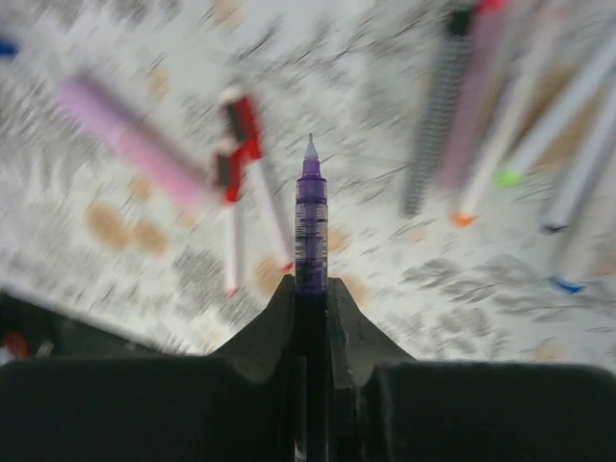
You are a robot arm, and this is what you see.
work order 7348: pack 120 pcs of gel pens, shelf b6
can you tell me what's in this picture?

a dark gripper holds a purple, pointed pen-like object over a pale patterned surface with various pens and markers scattered around, mostly out of focus.

What's the as-the-crow-flies distance from the purple pen at <312, 217> to the point at <501, 317>?

15.9 centimeters

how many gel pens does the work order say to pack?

120 pcs

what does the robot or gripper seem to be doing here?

it seems to be picking up or moving a pen over a table with other pens and markers on it.

What's the distance to the point at <221, 140> from the camera position?

24.1 centimeters

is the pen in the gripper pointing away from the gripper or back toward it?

away from the gripper

Estimate depth: the point at <50, 321>.

41.6 centimeters

What is the range offset of the point at <259, 249> behind the purple pen at <312, 217>?

15.1 centimeters

